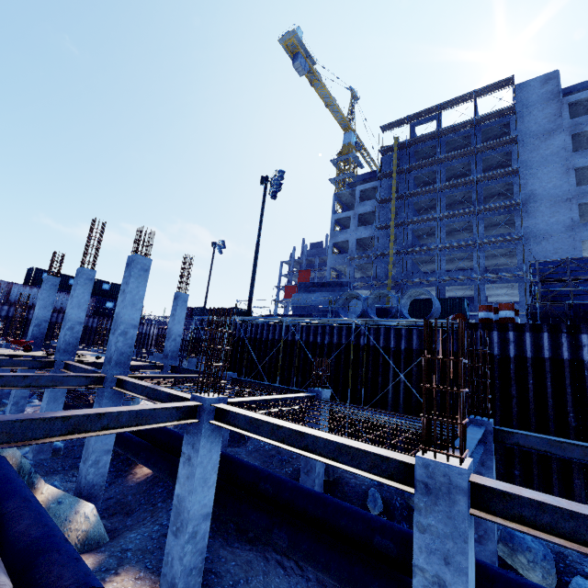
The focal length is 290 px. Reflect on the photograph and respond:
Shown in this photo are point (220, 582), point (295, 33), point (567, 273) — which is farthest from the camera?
point (295, 33)

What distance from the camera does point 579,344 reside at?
10094mm

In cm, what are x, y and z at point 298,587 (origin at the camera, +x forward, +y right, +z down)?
(724, 10, 723)

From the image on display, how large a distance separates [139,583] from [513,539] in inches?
348

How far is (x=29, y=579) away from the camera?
4.29m

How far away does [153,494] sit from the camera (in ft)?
35.3

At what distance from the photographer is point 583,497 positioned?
9289mm

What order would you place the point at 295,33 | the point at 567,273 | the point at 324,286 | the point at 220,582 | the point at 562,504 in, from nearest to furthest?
the point at 562,504
the point at 220,582
the point at 567,273
the point at 324,286
the point at 295,33

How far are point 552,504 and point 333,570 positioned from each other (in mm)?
4925

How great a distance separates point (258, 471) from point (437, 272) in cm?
3239

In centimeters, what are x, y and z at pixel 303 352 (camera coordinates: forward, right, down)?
(1653, 54, 328)

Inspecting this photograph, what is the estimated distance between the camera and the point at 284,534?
6.92 m

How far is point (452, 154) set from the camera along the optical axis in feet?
121

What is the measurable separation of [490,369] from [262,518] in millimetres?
9752

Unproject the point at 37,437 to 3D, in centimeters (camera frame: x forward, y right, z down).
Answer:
(440, -385, 215)

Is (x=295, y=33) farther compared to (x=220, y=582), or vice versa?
(x=295, y=33)

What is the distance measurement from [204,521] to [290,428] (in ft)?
10.9

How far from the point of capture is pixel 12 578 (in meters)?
4.42

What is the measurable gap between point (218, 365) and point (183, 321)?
11.4 meters

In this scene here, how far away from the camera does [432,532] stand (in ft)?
11.9

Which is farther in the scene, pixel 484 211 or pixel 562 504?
pixel 484 211

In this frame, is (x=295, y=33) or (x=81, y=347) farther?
(x=295, y=33)

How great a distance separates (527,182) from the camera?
107 feet
